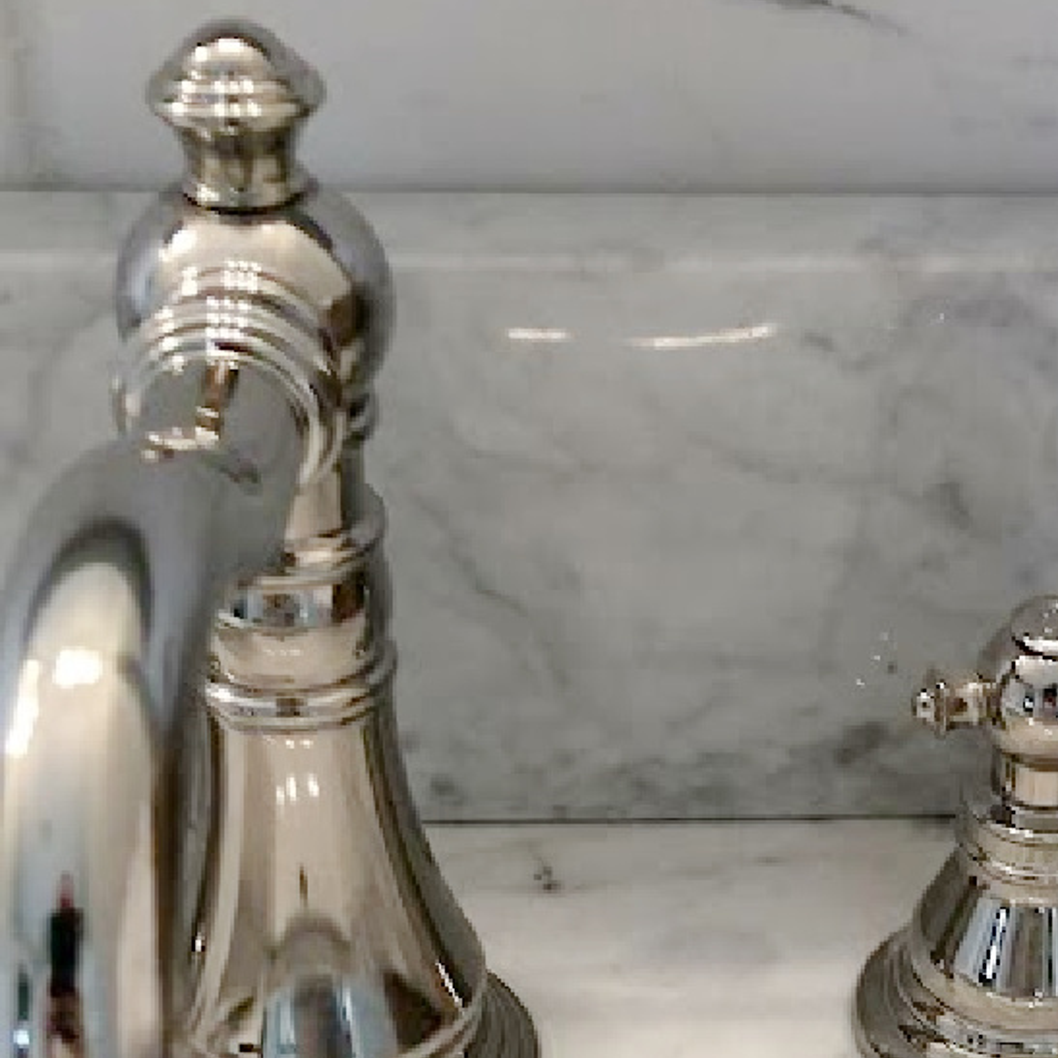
[INFO] the fluted faucet base at [1022, 979] → the faucet finial cap at [238, 115] length (cm): 19.6
[INFO] breadth of the faucet finial cap at [238, 115] (cm): 2.8
